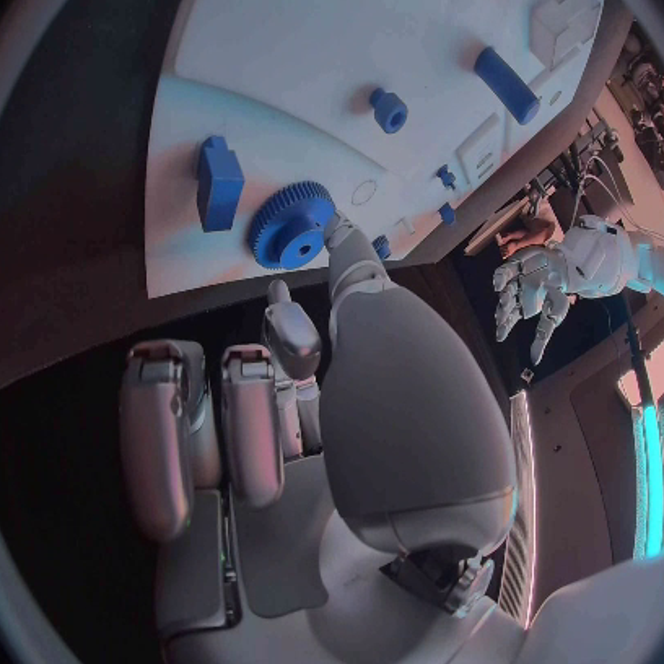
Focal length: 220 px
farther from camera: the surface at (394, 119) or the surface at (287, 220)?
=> the surface at (287, 220)
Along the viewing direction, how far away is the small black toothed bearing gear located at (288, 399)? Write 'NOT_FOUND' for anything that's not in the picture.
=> NOT_FOUND
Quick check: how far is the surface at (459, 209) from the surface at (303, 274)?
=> around 11.8 inches
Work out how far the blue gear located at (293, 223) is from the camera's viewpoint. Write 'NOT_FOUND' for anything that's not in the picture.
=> around 4.9 inches
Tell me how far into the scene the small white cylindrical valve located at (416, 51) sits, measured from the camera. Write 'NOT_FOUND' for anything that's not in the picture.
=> NOT_FOUND
